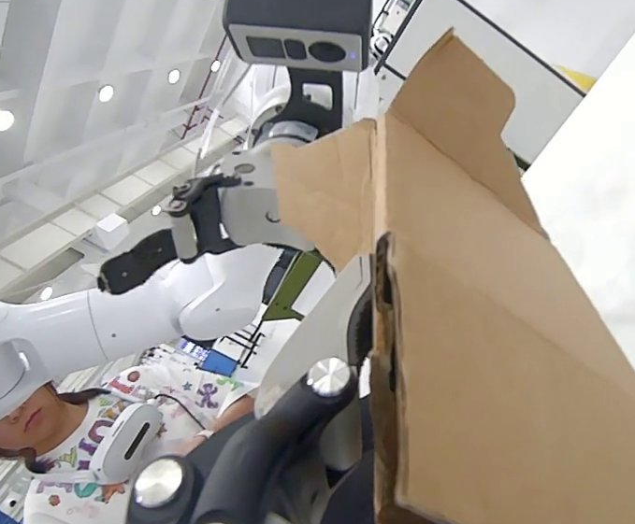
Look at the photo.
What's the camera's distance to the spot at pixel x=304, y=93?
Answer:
Approx. 28.5 cm
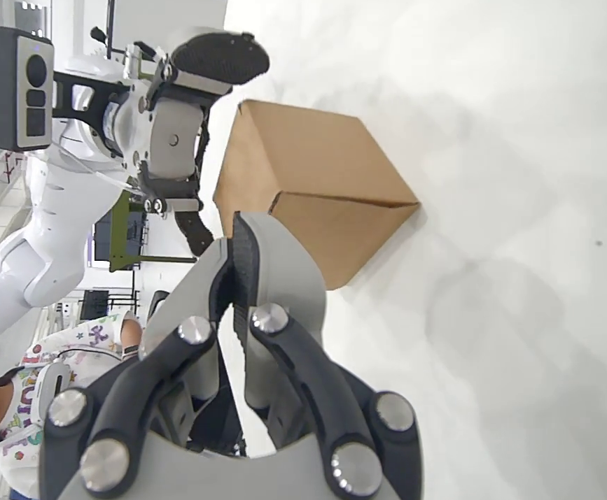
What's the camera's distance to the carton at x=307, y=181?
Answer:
Approx. 16.1 cm
